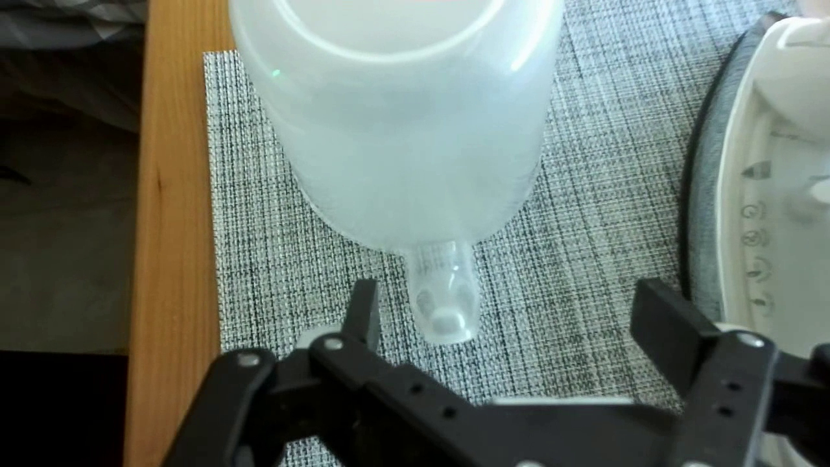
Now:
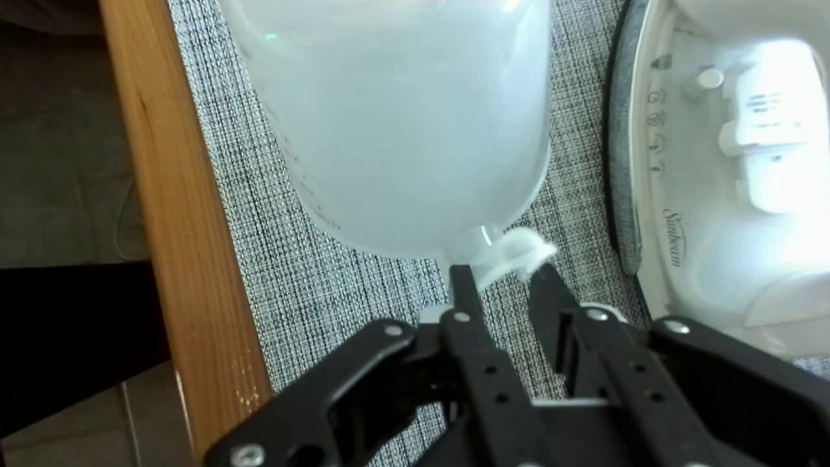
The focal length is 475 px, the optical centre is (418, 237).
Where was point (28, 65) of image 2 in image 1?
[114, 160]
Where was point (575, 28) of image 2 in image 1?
[643, 133]
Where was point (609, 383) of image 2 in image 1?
on the gripper
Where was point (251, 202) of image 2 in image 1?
[250, 299]
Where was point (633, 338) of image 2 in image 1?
on the gripper
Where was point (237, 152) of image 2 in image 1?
[245, 241]
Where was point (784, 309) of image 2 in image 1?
out of view
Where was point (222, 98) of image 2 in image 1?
[241, 183]
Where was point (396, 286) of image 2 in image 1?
hidden
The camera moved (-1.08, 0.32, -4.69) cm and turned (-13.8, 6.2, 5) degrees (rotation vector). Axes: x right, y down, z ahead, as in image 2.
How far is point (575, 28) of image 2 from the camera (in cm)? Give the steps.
Match in image 1: (643, 133)
Lens distortion: small
Without the rotation = (643, 133) rotated by (13.8, -6.2, -5) degrees = (585, -7)
Disparity in y = -7 - 28 = -35 px
Pixels from centre = -7 - 237 = -244 px
Depth = (focal length * move down - pixels from centre * move ahead) / disparity = (475 * 0.32 - (-244) * (-4.69)) / (-35) = (152 - 1144.36) / (-35) = -992.36 / (-35) = 28.4 cm
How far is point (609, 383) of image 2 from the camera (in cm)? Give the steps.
Match in image 1: it moves with the camera, so can't triangulate
Depth by eye ≈ 9.5 cm
